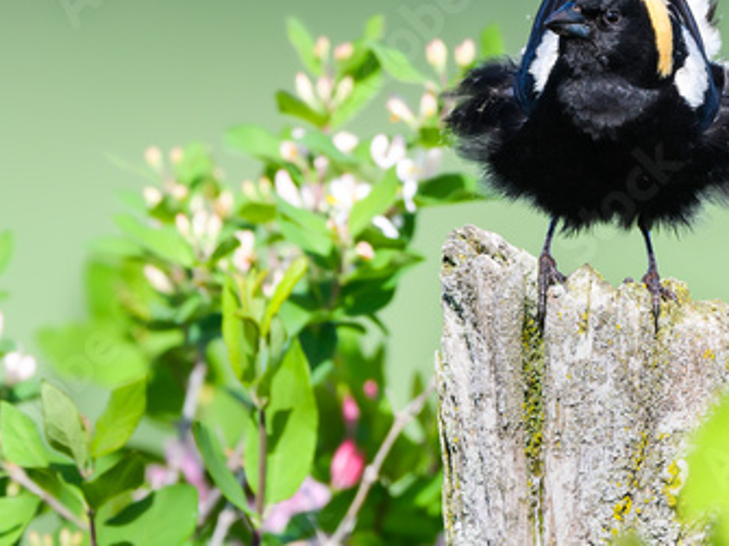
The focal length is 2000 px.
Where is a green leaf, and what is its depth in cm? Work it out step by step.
Position in the image: (286, 429)
Endpoints: (273, 503), (297, 340)
Apparent size = sqrt((297 - 273)**2 + (503 - 340)**2) = 165 px
True size ~ 3.8 cm
Depth = focal length * true size / apparent size = 2000 * 3.8 / 165 = 46.1 cm
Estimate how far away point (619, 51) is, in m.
0.58
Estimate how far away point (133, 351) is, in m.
0.54
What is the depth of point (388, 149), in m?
0.54
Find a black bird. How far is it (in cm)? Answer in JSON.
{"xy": [625, 55], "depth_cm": 57.9}
